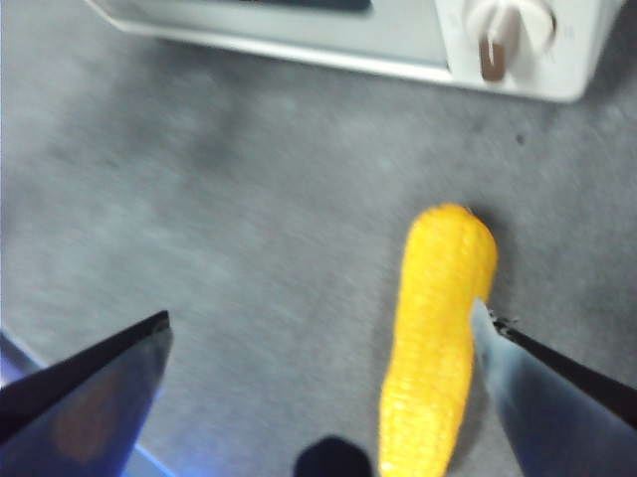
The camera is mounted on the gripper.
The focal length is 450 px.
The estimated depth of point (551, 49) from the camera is 19 cm.
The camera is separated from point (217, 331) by 28 cm.
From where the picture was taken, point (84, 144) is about 39 cm away.
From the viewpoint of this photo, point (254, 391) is 26 cm away.
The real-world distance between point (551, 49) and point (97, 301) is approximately 32 cm.
